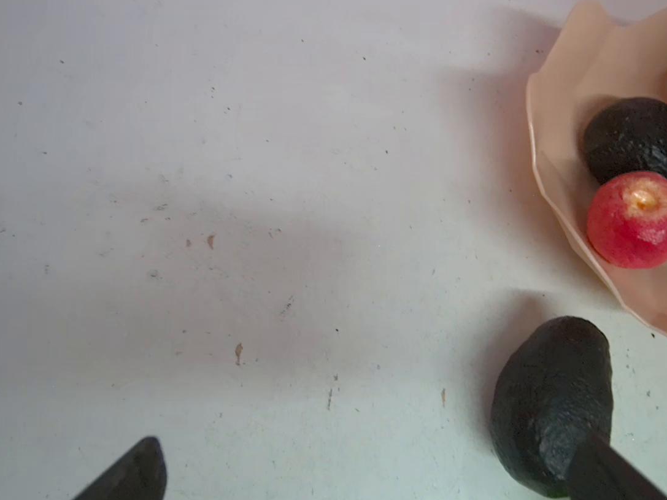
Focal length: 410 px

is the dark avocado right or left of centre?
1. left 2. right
2.
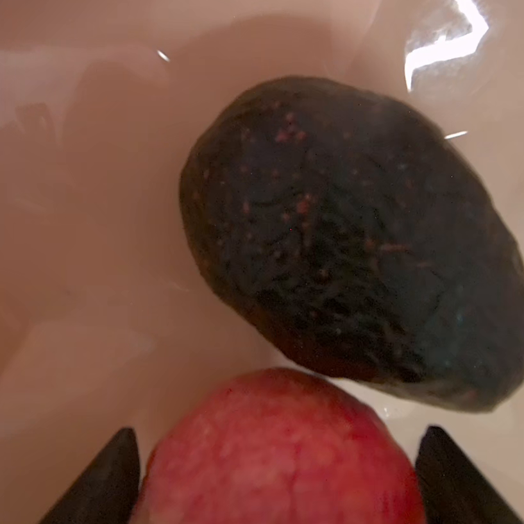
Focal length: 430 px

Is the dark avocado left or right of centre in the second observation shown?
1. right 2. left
1.
